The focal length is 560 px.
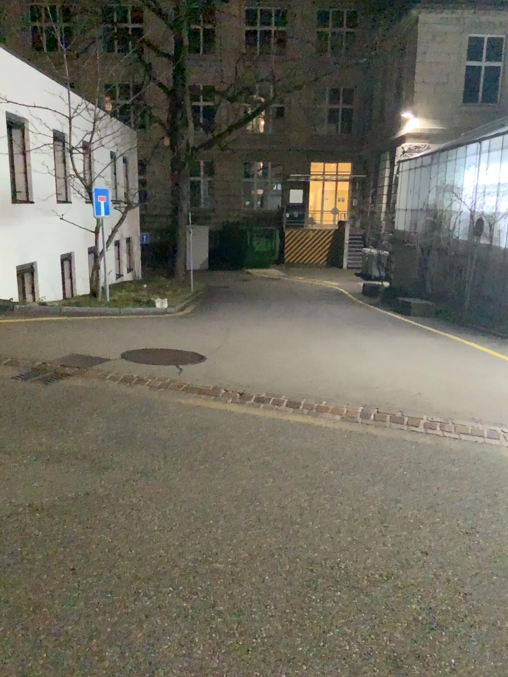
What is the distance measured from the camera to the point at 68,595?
7.93 feet

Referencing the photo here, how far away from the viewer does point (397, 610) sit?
2453 mm

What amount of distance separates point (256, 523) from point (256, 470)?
26.0 inches

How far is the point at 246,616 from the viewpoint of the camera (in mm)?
2367

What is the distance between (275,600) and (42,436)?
229 cm

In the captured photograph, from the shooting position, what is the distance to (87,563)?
2.64 meters

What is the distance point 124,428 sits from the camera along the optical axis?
14.0ft

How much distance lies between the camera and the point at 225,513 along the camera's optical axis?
316cm

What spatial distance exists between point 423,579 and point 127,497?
5.45 feet

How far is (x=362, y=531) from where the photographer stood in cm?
305

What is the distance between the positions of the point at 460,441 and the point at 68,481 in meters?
2.86

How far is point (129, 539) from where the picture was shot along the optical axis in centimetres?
285

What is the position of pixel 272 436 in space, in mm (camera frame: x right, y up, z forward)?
(149, -804, 4297)

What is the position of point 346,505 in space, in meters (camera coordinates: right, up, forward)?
(0.55, -1.03, 3.33)

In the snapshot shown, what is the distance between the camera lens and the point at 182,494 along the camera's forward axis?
334 centimetres

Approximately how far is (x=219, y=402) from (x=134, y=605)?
259cm

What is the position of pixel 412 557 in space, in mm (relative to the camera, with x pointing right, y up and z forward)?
(804, -1143, 2834)
